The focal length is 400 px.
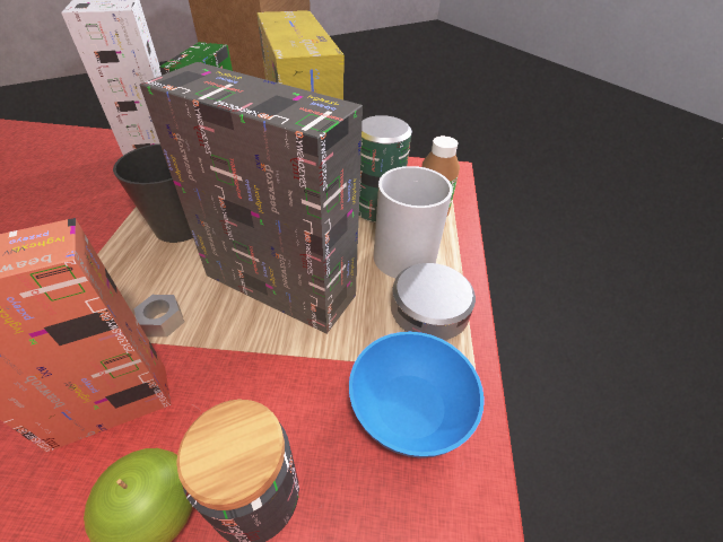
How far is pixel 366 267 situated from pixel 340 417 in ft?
0.614

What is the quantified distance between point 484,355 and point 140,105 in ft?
1.763

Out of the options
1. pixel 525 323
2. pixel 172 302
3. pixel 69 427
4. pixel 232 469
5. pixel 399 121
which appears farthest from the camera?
pixel 525 323

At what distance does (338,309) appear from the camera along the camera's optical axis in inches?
16.08

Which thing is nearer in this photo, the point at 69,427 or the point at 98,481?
the point at 98,481

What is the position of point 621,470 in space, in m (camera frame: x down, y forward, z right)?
(0.496, 0.988, 0.647)

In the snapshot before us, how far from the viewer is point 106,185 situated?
1.893ft

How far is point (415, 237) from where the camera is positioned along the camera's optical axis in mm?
417

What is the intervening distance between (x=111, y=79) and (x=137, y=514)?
0.505 m

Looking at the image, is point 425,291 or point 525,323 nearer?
point 425,291

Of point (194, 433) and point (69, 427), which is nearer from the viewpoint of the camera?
point (194, 433)

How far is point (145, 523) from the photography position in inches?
9.50

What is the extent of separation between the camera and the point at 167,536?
9.94 inches

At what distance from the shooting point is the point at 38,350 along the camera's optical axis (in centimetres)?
25.1

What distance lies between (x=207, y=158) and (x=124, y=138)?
1.077 ft

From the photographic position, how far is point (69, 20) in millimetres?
454

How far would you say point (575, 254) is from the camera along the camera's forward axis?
154.9cm

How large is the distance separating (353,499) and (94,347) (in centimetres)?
21.5

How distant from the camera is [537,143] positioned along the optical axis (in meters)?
2.181

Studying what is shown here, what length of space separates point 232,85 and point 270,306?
0.218 m

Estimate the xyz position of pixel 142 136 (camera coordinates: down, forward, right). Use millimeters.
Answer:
(-191, 562, -309)

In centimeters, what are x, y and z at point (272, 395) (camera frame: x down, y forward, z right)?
(11.2, 35.7, -8.0)

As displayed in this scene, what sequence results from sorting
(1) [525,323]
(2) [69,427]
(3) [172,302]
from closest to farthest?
(2) [69,427], (3) [172,302], (1) [525,323]
